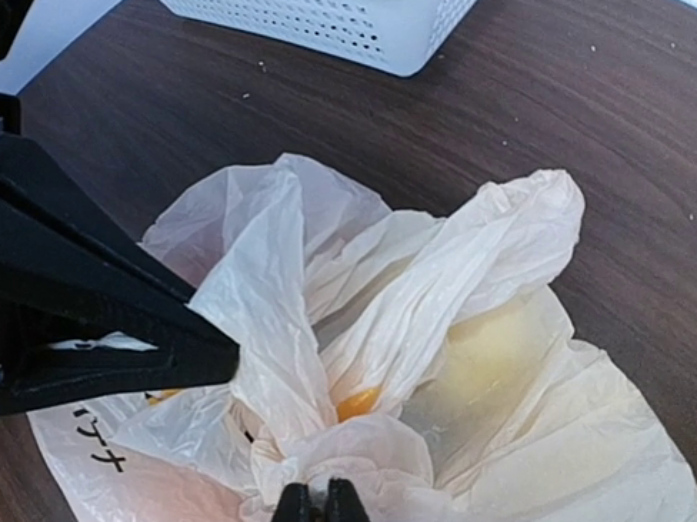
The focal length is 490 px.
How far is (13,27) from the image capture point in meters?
0.075

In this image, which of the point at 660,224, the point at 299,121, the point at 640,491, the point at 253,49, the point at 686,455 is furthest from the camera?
the point at 253,49

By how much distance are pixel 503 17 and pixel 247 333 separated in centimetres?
35.0

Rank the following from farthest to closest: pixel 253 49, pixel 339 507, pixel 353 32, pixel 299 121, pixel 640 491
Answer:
pixel 253 49 → pixel 299 121 → pixel 353 32 → pixel 640 491 → pixel 339 507

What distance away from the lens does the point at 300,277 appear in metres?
0.127

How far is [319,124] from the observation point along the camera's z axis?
32.4 cm

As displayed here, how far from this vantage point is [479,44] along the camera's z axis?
1.099 feet

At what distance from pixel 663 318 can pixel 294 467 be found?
22.3cm

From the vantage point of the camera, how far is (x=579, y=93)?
301mm

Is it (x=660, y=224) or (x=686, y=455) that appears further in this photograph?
(x=660, y=224)

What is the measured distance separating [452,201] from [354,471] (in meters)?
0.198

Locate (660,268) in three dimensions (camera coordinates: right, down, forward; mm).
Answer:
(179, 6, 239)

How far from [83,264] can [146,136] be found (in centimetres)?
29.8

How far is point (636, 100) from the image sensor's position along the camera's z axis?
0.290 m

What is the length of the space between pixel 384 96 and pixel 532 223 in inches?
8.15

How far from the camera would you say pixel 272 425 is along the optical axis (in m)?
0.110

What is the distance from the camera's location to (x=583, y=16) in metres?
0.335

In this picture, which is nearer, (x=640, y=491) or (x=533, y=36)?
(x=640, y=491)

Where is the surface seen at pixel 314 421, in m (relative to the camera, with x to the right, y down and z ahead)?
(-0.008, 0.038, 0.111)

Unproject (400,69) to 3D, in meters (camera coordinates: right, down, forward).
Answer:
(0.037, -0.133, 0.317)

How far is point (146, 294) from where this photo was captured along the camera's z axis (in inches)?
4.00
